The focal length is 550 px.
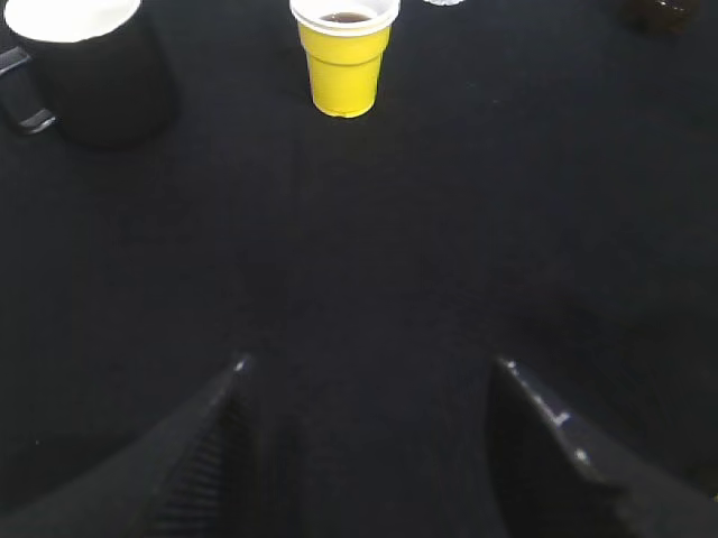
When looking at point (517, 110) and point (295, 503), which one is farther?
point (517, 110)

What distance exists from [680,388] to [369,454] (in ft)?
0.540

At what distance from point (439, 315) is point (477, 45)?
0.257m

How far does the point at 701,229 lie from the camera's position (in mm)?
348

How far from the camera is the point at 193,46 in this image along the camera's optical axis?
0.444 metres

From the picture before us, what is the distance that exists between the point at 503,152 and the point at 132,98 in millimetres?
249

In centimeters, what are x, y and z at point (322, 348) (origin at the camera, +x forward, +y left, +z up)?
(29.5, 2.0, -5.2)

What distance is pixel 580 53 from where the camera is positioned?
1.471ft

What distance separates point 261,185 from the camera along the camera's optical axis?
0.360 m

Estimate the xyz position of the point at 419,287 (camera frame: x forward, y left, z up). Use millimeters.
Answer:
(318, -35, -21)

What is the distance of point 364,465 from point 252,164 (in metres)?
0.207

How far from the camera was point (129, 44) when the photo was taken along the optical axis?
339mm

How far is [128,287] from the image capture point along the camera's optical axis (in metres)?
0.314

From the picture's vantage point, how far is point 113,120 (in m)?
0.363

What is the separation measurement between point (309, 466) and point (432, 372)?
0.078 m

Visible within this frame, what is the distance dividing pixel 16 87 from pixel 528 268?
376mm

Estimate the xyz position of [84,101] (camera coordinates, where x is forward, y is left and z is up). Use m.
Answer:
(0.348, 0.171, 0.093)

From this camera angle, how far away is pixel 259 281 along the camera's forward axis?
0.318m

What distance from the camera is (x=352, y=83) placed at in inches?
14.53

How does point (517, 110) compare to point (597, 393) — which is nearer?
point (597, 393)
